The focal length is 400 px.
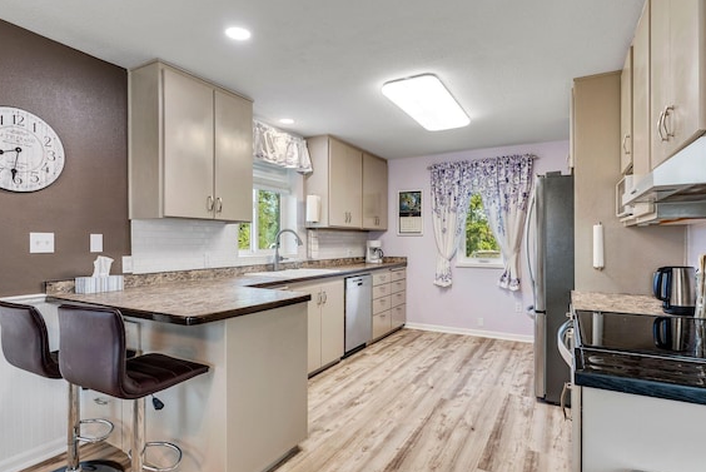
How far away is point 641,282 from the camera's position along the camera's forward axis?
253 centimetres

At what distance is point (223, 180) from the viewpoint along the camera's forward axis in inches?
114

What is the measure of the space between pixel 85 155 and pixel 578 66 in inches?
123

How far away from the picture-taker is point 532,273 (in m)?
3.07

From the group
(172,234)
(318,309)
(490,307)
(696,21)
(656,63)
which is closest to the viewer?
(696,21)

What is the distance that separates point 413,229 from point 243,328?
3778 mm

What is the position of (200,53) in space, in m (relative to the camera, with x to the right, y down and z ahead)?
(-0.91, -1.09, 2.38)

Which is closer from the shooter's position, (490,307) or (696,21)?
(696,21)

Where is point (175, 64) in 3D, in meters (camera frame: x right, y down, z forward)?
(-1.13, -1.09, 2.51)

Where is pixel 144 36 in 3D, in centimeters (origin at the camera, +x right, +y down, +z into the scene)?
(-116, -110, 219)

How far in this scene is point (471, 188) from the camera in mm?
4871

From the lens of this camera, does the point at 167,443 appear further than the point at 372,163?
No

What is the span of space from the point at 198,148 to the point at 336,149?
6.10ft

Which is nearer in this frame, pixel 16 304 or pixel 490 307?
pixel 16 304

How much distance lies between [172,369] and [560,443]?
2166mm

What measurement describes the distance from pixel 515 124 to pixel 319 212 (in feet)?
6.85

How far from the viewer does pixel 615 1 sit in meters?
1.90

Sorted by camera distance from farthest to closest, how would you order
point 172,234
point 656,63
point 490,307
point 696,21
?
point 490,307, point 172,234, point 656,63, point 696,21

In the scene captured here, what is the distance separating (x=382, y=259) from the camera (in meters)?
5.37

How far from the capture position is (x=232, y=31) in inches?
84.4

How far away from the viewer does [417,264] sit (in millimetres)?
5286

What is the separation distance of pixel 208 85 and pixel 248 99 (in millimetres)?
402

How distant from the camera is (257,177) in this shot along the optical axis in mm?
3834
